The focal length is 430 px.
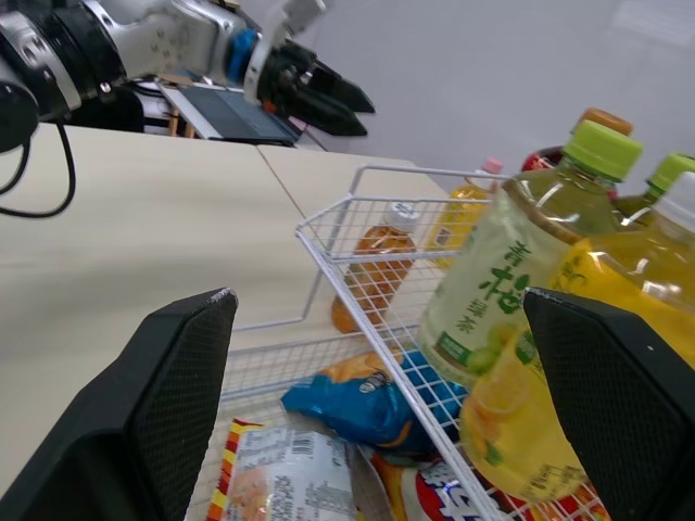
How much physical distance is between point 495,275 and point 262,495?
0.196 metres

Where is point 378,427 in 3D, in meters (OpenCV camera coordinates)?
(0.019, 0.107, 0.277)

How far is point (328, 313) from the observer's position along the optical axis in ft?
1.600

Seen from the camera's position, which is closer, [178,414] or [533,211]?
[178,414]

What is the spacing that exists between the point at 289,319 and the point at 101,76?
27.7 cm

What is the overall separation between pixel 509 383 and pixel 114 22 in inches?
13.89

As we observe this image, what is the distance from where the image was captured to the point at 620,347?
69mm

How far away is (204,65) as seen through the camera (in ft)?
1.173

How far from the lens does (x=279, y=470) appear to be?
0.917 feet

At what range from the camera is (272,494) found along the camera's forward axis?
0.864 feet

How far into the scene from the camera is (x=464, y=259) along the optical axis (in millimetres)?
233

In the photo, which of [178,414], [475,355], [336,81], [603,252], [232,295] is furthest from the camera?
[336,81]

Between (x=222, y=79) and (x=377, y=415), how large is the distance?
0.999 ft

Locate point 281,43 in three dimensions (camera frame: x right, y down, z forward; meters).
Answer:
(-0.056, -0.183, 0.351)

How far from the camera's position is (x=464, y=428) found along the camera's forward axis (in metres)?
0.220

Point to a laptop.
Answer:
[229, 114]

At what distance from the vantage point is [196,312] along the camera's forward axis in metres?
0.078

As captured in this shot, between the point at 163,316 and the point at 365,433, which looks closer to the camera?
the point at 163,316
